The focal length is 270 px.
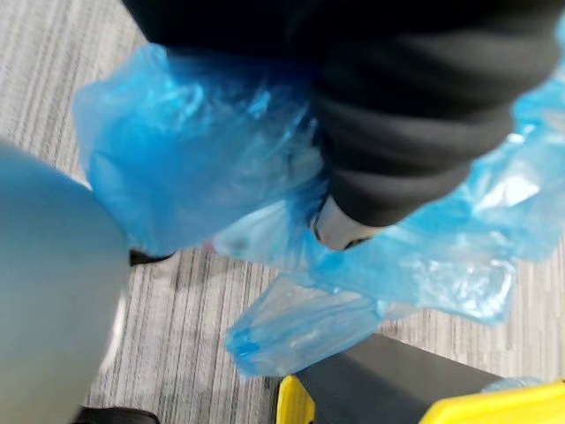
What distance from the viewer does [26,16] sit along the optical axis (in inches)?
18.25

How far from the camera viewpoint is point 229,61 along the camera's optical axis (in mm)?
68

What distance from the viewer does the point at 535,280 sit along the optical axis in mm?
921

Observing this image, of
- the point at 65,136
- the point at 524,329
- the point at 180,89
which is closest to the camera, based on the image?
the point at 180,89

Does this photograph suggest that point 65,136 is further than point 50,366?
Yes

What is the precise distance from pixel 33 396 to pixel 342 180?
17.7 centimetres

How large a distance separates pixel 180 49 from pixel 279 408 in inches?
25.04

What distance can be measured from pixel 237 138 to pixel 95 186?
0.190 feet

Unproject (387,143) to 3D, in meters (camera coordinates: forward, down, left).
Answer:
(0.051, -0.015, -0.019)

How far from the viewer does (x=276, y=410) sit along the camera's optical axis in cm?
57.5

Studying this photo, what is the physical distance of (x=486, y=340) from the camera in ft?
2.653

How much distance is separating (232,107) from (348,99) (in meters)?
0.036

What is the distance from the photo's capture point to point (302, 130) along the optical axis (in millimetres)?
76

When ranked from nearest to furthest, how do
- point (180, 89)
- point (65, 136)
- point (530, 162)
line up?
point (180, 89), point (530, 162), point (65, 136)

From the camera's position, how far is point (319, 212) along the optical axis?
90mm

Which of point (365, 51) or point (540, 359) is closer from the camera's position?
point (365, 51)

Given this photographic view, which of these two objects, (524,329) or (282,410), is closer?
(282,410)

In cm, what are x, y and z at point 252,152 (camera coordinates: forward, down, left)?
(8.2, -2.1, 1.2)

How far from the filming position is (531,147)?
10.0cm

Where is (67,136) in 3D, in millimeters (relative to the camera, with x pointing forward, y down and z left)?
(475, -149, 399)

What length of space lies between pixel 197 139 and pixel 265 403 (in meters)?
0.641

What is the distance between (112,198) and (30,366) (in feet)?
0.317

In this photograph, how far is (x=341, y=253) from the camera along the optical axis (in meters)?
0.108
